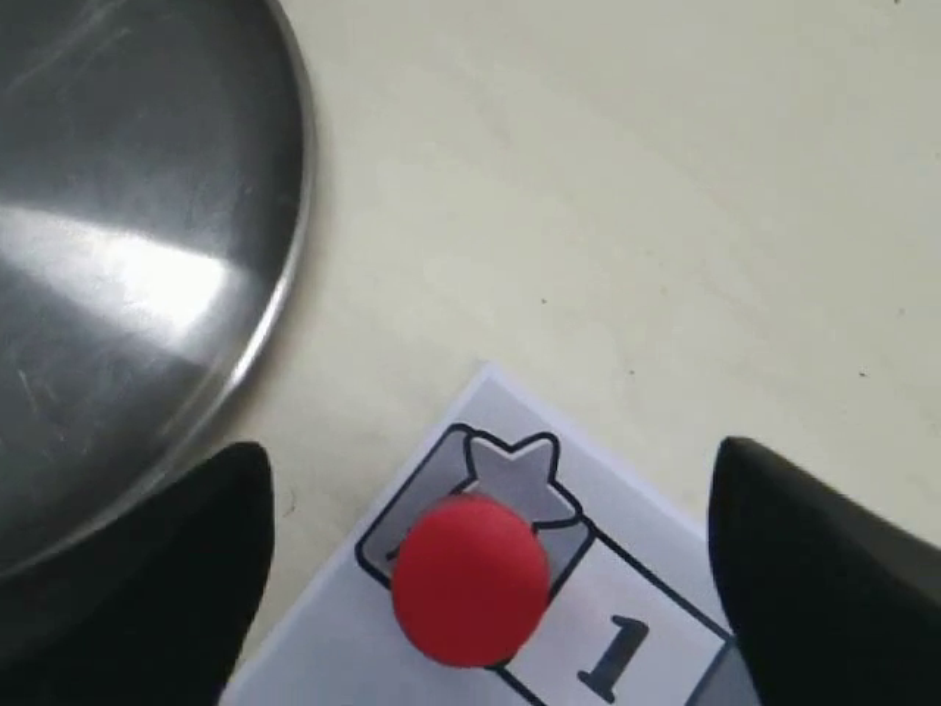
Across, is the red disc near (471,581) bigger than 1.7 centimetres?
A) No
B) Yes
B) Yes
Looking at this photo, what's the depth of the red disc near (471,581)?
A) 15.3 centimetres
B) 31.1 centimetres
A) 15.3 centimetres
